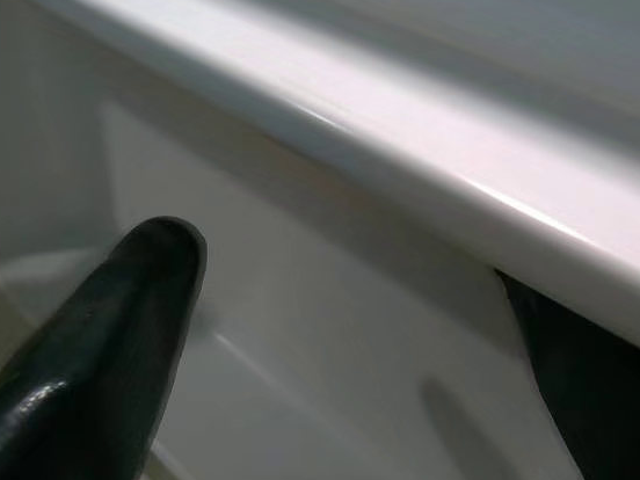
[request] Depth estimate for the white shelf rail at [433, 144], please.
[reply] 2.9 inches
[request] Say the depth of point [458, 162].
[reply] 2.8 inches
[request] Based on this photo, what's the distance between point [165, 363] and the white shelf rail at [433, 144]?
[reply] 2.3 inches
